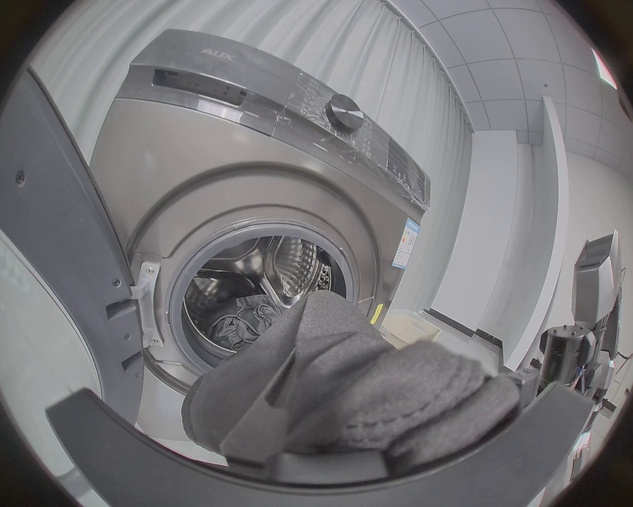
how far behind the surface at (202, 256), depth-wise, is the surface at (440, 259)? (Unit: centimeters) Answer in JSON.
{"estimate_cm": 160.9}
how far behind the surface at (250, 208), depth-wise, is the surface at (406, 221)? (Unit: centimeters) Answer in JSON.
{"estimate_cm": 13.7}
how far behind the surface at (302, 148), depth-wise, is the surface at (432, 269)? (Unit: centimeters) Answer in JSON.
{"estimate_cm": 154.0}
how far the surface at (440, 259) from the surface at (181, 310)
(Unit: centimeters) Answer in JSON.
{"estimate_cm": 232.6}
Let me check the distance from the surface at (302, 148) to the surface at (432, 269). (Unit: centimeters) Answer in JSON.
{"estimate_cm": 207.5}
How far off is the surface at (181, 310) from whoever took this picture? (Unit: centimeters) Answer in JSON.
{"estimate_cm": 18.5}
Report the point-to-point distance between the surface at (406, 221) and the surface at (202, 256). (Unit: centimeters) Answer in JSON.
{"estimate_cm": 36.9}
